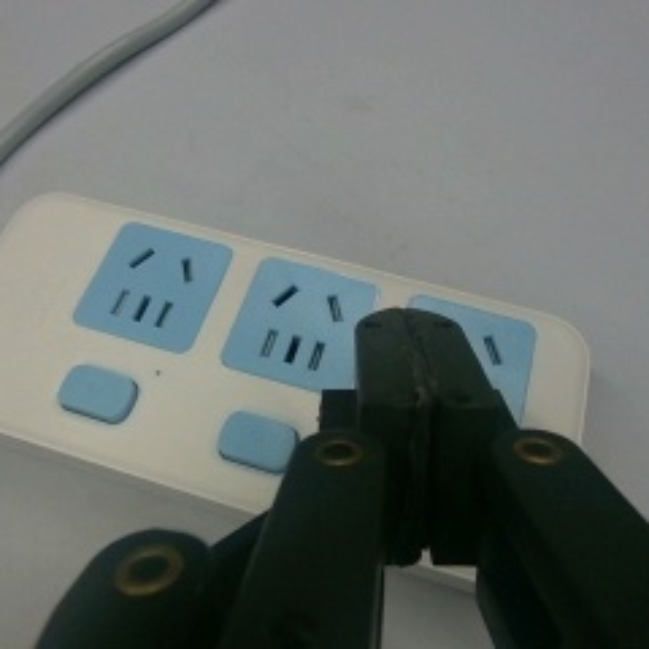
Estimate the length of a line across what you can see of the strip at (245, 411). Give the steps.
Actual size ≈ 6.9 cm
Edges: (223, 501), (286, 249)
Size in pixels = √((286 - 223)² + (501 - 249)²) = 260 px
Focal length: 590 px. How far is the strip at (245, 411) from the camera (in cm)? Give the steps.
Depth = focal length · actual size / size in pixels = 590 · 6.9 / 260 = 15.7 cm
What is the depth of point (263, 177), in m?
0.214
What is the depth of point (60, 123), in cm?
22.6
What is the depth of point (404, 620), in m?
0.149
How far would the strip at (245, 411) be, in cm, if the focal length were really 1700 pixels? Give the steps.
Depth = focal length · actual size / size in pixels = 1700 · 6.9 / 260 = 45.1 cm
